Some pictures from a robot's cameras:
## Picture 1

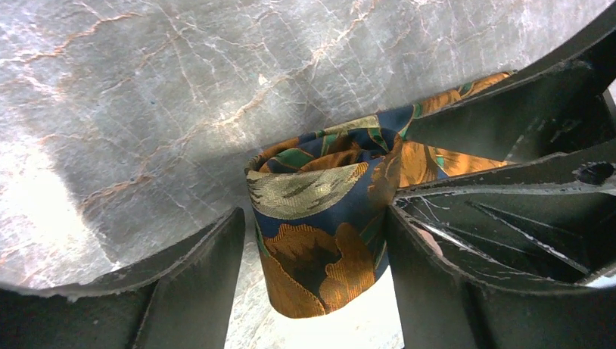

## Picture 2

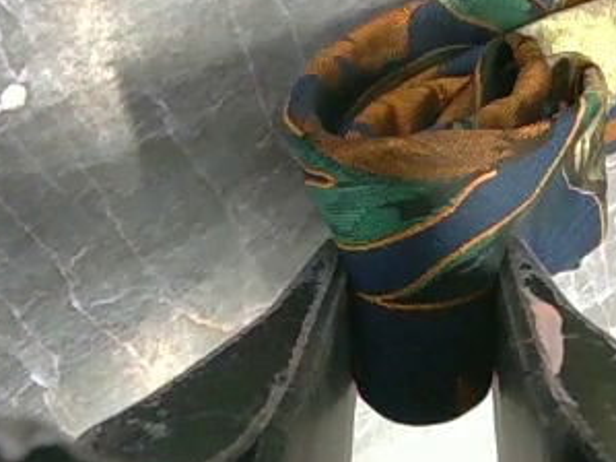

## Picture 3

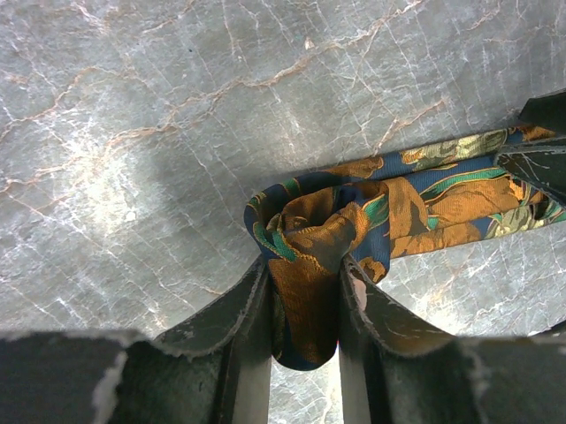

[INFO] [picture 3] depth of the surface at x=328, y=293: 0.116 metres
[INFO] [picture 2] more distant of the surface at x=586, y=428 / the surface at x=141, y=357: the surface at x=141, y=357
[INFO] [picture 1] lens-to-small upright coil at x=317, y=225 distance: 0.119 metres
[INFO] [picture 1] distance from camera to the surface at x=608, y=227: 0.116 metres
